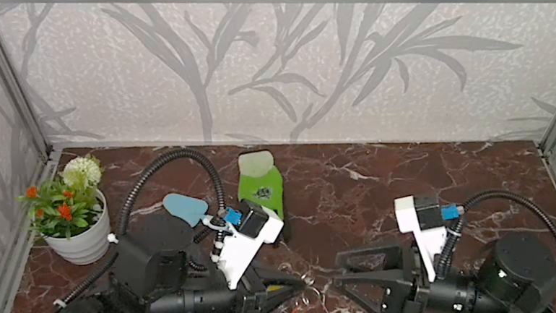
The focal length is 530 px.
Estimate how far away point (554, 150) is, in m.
1.25
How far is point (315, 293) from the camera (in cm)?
64.7
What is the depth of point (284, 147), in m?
1.24
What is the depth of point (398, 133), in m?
1.26
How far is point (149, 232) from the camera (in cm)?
52.0
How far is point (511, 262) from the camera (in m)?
0.53
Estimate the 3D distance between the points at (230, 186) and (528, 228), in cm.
62.6
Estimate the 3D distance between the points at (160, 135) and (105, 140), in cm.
13.3
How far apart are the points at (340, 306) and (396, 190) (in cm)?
31.8
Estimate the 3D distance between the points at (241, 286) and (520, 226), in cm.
75.0
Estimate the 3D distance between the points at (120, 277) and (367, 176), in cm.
76.1
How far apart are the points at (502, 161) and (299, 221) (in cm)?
49.3
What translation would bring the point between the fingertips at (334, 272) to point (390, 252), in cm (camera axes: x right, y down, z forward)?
6.6, -2.2, 0.5
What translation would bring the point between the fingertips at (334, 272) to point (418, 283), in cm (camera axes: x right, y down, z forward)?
8.7, 0.6, -4.2
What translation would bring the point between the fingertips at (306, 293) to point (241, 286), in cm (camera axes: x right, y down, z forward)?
-7.4, -2.0, -6.5
